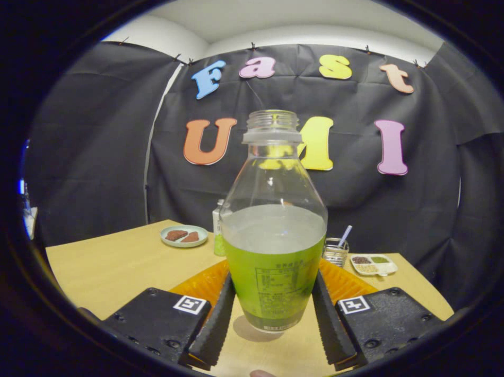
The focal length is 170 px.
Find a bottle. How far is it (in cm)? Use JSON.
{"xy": [274, 212], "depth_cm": 8.5}
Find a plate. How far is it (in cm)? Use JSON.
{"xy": [189, 227], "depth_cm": 66.3}
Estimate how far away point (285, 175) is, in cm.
9.3
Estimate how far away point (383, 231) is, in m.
0.619
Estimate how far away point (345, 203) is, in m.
0.664
